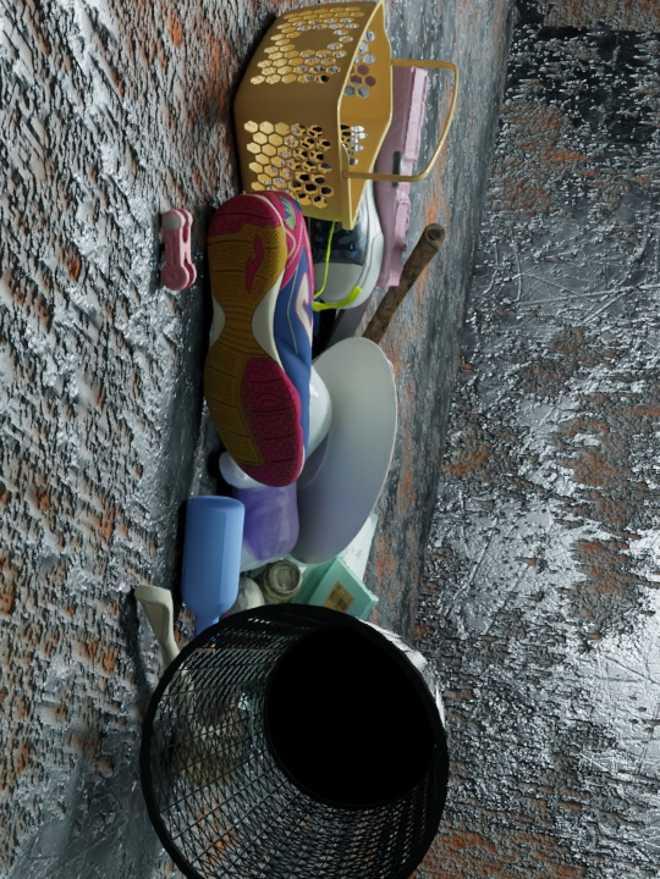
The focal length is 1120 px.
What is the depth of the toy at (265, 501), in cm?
102.4
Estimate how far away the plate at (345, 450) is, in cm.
109.8
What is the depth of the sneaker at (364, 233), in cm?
116.3
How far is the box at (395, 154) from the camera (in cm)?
123.5
